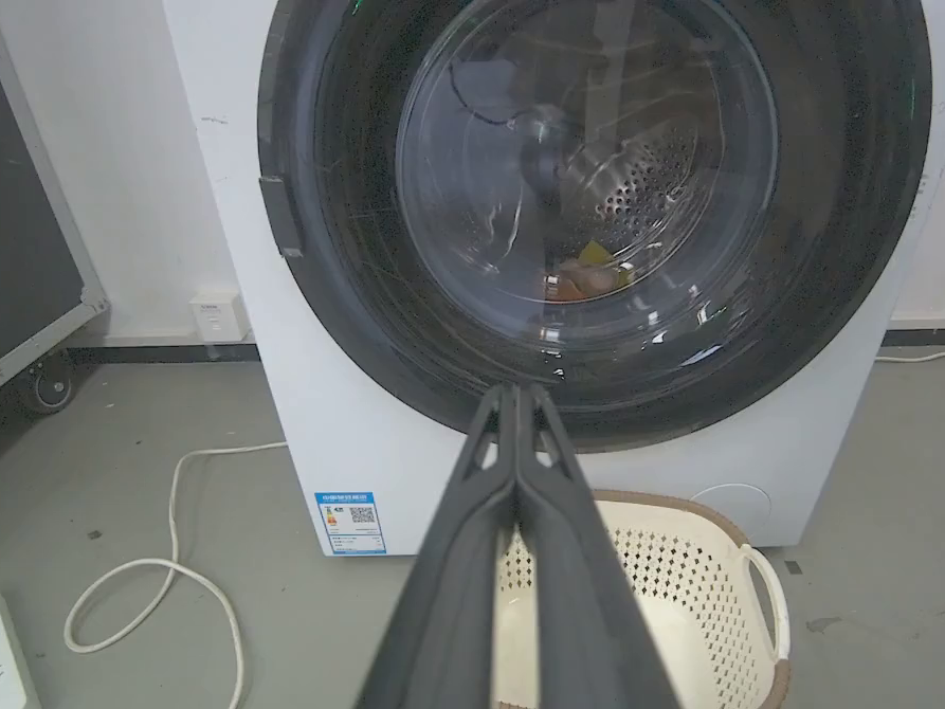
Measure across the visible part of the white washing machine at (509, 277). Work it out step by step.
Real size ≈ 61.0 cm
Edges: (238, 277), (903, 277)
Size in pixels = 903 - 238 = 665 px
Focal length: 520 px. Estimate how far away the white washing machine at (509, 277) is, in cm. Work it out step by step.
Depth = focal length · real size / size in pixels = 520 · 61.0 / 665 = 47.7 cm
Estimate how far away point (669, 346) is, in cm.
48.2
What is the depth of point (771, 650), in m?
0.44
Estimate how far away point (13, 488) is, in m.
0.84
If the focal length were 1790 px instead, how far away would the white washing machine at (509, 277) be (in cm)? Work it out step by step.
Depth = focal length · real size / size in pixels = 1790 · 61.0 / 665 = 164.2 cm
